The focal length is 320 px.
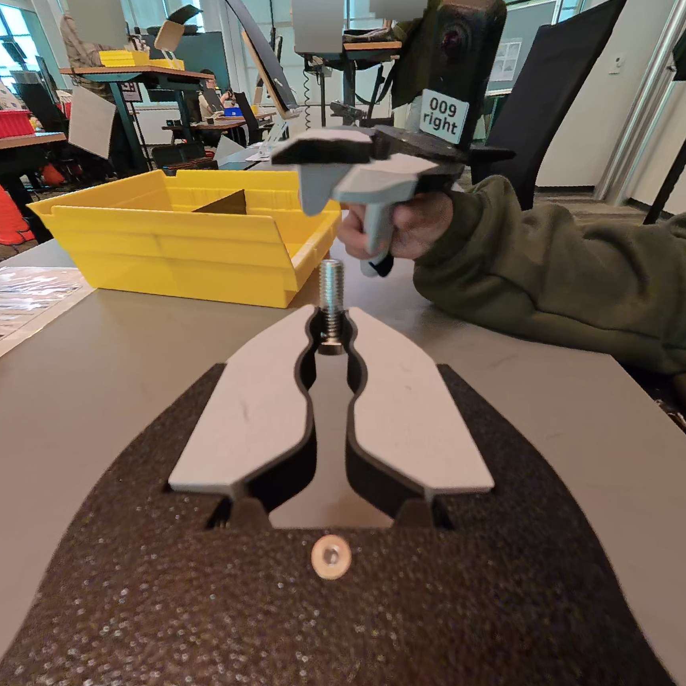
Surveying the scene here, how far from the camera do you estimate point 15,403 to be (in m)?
0.243

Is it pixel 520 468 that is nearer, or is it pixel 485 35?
pixel 520 468

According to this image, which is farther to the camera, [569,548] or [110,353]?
[110,353]

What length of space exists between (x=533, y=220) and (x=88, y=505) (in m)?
0.358

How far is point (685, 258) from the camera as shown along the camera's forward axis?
0.272 metres

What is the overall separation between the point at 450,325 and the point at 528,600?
296mm

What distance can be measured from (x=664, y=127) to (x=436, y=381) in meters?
4.182

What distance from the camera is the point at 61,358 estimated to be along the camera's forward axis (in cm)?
28.6

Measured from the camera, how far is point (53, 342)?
0.304 metres

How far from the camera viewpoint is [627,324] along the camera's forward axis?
0.918 ft

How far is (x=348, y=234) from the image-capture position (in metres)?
0.268

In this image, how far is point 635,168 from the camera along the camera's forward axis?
2939 millimetres

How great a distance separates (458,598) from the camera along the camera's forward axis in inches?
1.82

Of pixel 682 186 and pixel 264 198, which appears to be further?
pixel 682 186

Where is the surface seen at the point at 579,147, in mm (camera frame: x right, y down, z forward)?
(2331, -1946, 3224)

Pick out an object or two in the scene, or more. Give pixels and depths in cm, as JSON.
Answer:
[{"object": "olive green fleece sleeve", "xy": [571, 285], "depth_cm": 29.2}]

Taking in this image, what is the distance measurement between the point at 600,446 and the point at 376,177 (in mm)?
219

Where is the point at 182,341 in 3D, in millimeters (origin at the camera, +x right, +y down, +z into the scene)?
(-157, -3, 305)
